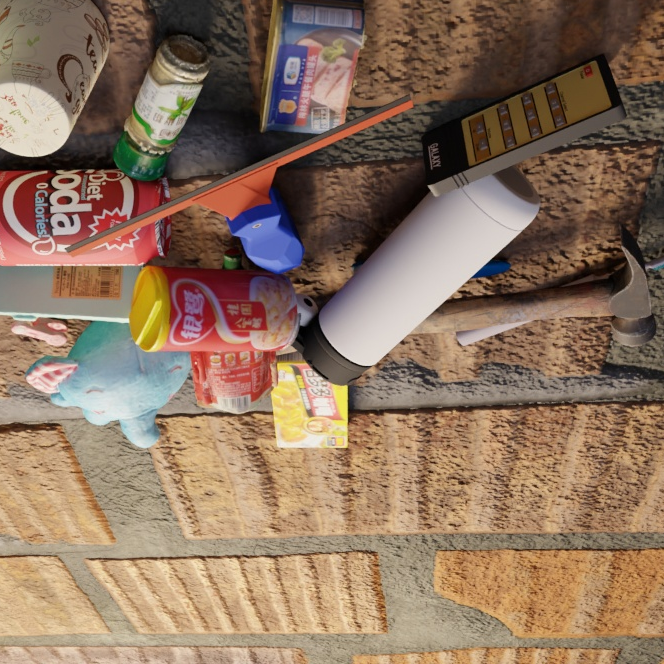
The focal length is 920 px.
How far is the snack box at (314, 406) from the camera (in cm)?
92.2
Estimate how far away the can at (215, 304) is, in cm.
73.5
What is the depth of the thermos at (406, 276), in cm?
72.7
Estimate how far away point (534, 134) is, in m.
0.625
